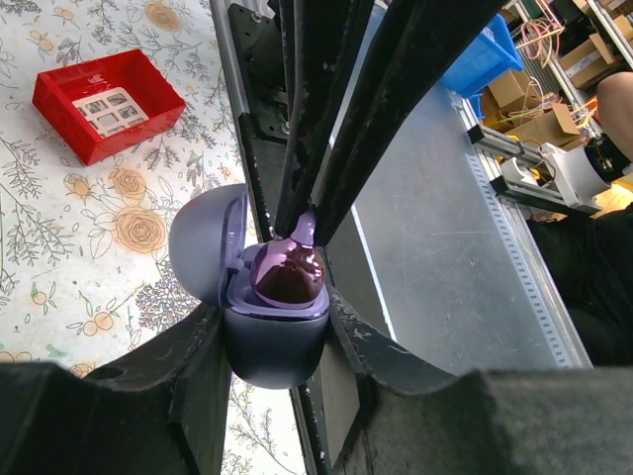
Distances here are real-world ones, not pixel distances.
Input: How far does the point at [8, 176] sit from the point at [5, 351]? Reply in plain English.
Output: The estimated distance from the point at [8, 176] to the point at [5, 351] is 12.0 cm.
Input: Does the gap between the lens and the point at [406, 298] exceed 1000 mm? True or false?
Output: False.
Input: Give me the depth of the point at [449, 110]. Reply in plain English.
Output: The point at [449, 110] lies at roughly 81.7 cm from the camera.
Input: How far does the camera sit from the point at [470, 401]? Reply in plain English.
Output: The depth of the point at [470, 401] is 3.9 cm.
